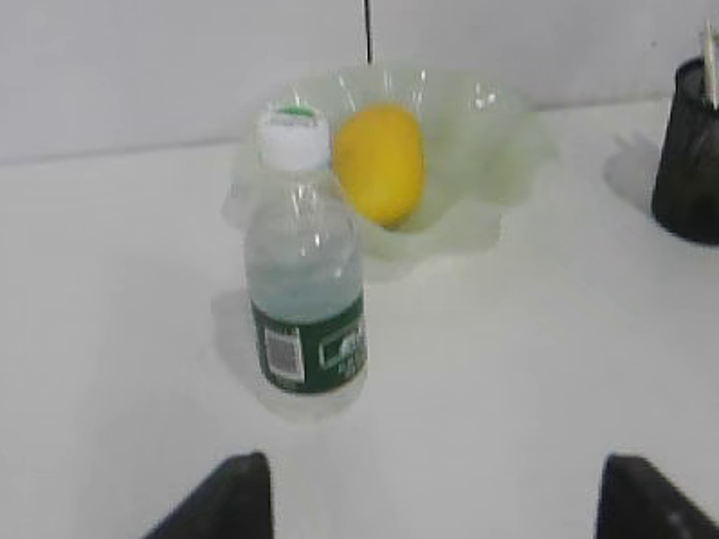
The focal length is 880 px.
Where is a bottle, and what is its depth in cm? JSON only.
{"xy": [301, 255], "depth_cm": 42.4}
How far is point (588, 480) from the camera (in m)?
0.459
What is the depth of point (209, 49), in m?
0.655
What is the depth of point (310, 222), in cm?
42.3
